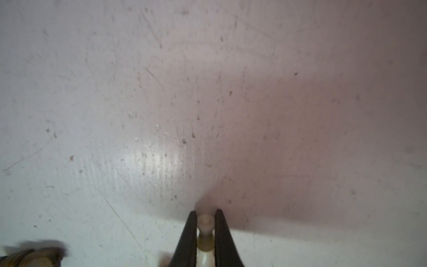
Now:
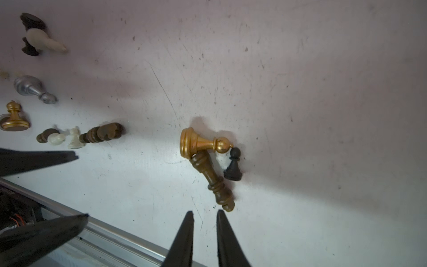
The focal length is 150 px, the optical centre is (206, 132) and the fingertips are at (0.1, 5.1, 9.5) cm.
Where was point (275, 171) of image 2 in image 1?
out of view
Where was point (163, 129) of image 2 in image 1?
[124, 259]
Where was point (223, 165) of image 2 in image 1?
out of view
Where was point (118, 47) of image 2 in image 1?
[44, 161]
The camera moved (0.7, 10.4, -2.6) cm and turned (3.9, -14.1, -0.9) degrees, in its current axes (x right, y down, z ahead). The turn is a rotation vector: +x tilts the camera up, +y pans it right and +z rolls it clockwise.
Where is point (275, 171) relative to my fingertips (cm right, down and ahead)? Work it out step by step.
Match in image 1: out of view, so can't triangulate
Estimated depth ≈ 12.3 cm
Right of the camera ≈ 5.7 cm
Down from the camera ≈ 3.0 cm
Offset = (right, down, depth) − fingertips = (5.7, 3.0, 12.3) − (0.1, 5.1, 9.5) = (5.6, -2.1, 2.8) cm
If I closed now, would that point be between the fingertips? no
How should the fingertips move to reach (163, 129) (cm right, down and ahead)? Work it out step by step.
Match in image 1: (124, 259)
Lens distortion: small
Corrected for the turn = (124, 259) rotated by (-3.9, 14.1, 0.9) degrees = (162, 263)
Disparity in y = 263 − 129 = 134 px
Pixels from centre = 263 − 132 = 131 px
Depth = (focal length × move down − pixels from centre × move ahead) / disparity = (150 × 10.4 − 131 × (-2.6)) / 134 = (1560 − (-340.6)) / 134 = 1900.6 / 134 = 14.2 cm
Right of the camera = (x − centre x) × depth / focal length = (163 − 206) × 14.2 / 150 = -4.1 cm
Down from the camera = (y − centre y) × depth / focal length = (129 − 132) × 14.2 / 150 = -0.3 cm
Offset = (right, down, depth) − fingertips = (-4.1, -0.3, 14.2) − (0.1, 5.1, 9.5) = (-4.2, -5.4, 4.7) cm
If I closed now, would that point be between the fingertips? no
